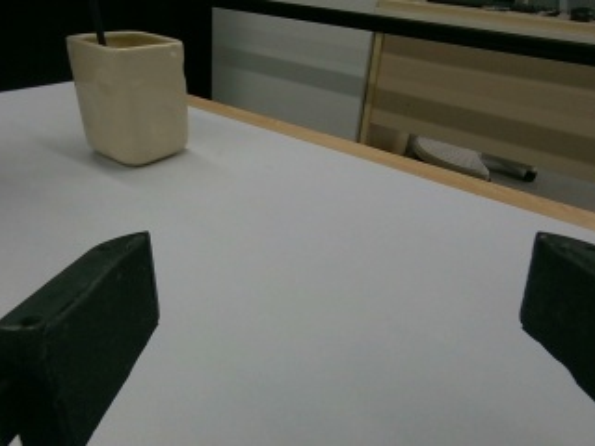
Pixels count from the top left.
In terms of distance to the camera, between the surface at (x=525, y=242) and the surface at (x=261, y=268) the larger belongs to the surface at (x=525, y=242).
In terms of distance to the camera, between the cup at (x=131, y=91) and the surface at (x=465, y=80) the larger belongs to the surface at (x=465, y=80).
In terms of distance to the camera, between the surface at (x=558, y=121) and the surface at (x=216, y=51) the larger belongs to the surface at (x=216, y=51).
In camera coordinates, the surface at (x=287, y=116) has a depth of 5.5 ft.
